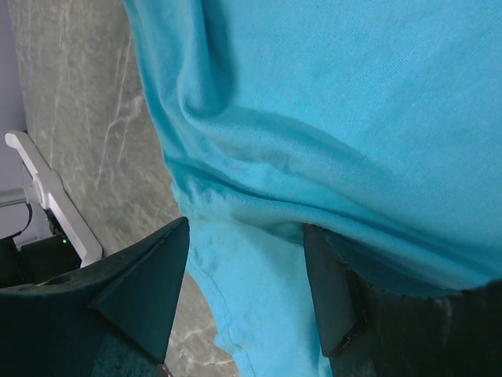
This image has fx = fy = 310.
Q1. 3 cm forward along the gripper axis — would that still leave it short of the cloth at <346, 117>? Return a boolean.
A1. False

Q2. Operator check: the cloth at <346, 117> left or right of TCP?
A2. right

